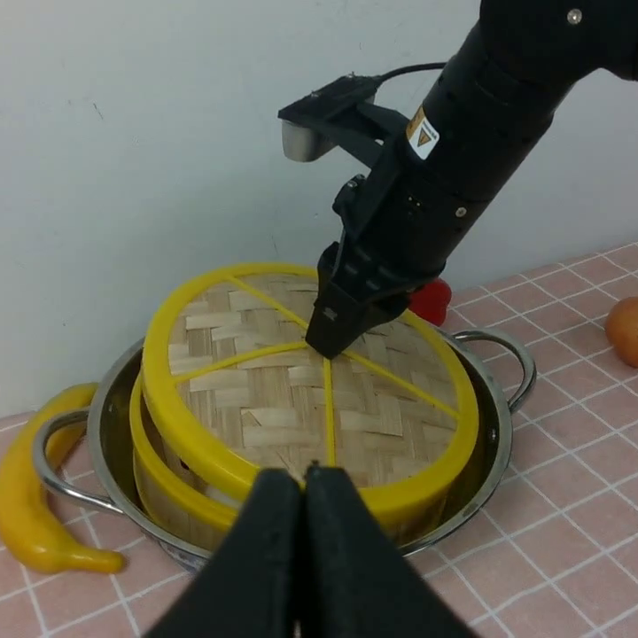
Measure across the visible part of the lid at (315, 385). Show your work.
Physical size: about 21.1 cm
Opposite edges: (142, 374), (474, 396)
Size in pixels = sqrt((474 - 142)^2 + (396 - 374)^2) = 333 px
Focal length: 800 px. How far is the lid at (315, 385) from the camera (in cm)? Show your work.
Distance = focal length * physical size / size in pixels = 800 * 21.1 / 333 = 50.7 cm
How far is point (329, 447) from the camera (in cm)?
45.5
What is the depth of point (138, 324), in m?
0.637
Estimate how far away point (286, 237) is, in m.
0.660
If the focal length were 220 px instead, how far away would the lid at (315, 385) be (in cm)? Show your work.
Distance = focal length * physical size / size in pixels = 220 * 21.1 / 333 = 13.9 cm
